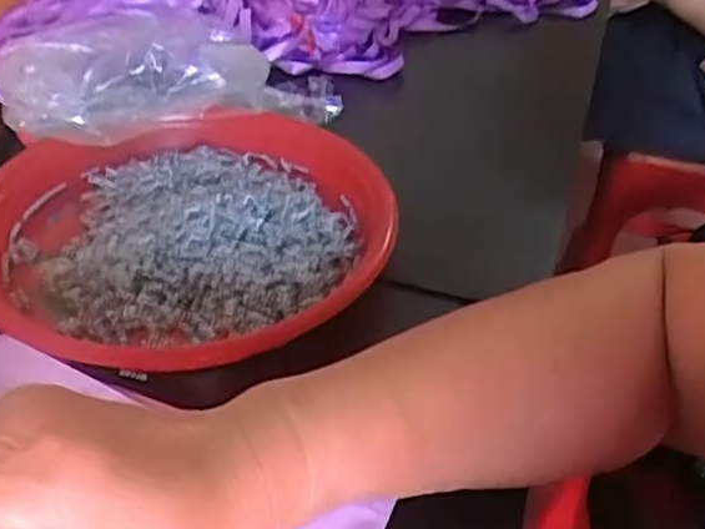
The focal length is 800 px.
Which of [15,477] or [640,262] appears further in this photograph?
[640,262]

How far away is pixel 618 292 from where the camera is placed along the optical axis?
1.176 feet

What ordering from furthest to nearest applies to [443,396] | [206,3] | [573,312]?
[206,3], [573,312], [443,396]

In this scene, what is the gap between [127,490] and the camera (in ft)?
0.687

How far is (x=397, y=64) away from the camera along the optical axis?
2.253 feet

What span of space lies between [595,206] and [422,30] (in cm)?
54.1

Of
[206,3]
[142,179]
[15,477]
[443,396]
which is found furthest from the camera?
[206,3]

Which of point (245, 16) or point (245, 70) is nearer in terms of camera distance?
point (245, 70)

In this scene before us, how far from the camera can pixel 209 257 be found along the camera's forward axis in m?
0.440

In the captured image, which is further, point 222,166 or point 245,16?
point 245,16

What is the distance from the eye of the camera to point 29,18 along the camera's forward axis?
600 millimetres

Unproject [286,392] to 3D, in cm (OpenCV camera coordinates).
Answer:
(-2.3, 4.4, 28.0)

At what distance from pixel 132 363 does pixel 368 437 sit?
15.1 cm

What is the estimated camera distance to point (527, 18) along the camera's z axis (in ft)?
2.605

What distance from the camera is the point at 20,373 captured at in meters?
0.385

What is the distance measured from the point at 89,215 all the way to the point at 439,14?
1.400 feet

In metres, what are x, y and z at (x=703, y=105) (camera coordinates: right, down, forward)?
(0.482, -0.219, 1.093)

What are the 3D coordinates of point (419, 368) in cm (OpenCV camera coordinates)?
(2.6, 4.0, 30.5)

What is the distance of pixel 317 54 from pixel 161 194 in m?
0.222

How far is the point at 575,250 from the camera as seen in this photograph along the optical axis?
1186 mm

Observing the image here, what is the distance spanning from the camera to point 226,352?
1.284ft

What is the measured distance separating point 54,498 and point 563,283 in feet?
0.812

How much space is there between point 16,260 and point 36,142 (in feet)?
0.339
